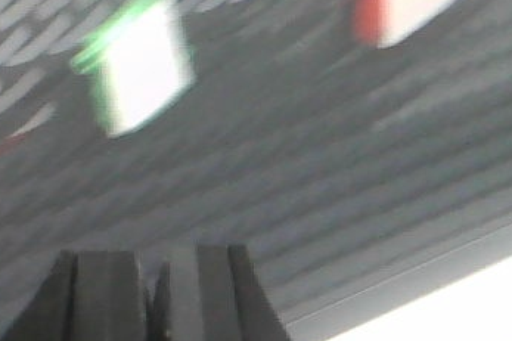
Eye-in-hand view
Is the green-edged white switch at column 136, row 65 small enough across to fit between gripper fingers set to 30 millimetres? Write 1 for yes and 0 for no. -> 0
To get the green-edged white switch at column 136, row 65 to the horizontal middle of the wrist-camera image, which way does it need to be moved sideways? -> right
